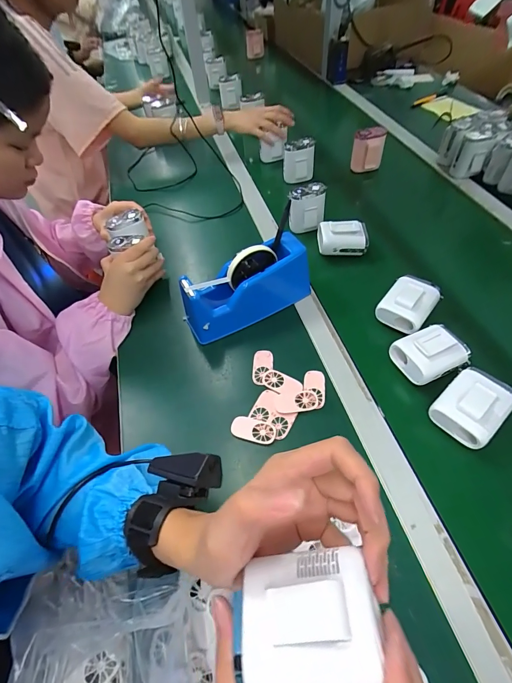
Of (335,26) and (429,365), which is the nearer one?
(429,365)

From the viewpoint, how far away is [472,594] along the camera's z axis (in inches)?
13.39

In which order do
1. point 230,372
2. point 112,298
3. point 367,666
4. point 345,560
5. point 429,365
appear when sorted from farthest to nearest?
point 112,298
point 230,372
point 429,365
point 345,560
point 367,666

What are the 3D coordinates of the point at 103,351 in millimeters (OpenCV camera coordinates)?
(-233, 16, 531)

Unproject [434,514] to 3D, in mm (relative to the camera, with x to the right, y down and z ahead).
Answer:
(197, 190, 383)

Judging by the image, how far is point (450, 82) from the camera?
42.92 inches

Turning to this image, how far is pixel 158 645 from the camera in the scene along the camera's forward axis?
0.325 meters

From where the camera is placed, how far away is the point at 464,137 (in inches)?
28.70

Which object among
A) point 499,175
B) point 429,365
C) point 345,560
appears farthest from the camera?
point 499,175

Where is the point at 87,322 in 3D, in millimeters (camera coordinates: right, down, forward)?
(-267, -30, 549)

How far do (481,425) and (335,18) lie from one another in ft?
4.134

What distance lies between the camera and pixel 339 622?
7.16 inches

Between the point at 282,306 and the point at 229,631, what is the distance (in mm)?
436

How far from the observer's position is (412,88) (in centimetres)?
112.6

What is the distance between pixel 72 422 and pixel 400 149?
86.5 cm

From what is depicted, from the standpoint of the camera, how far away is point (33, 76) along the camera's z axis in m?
0.402

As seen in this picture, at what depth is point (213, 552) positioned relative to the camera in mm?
194

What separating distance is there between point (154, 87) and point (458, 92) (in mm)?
928

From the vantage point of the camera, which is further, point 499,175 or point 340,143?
point 340,143

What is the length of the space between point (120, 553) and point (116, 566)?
0.042 ft

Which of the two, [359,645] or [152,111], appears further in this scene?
[152,111]

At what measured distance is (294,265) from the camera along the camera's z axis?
21.03 inches

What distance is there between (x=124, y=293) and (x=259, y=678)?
526 mm
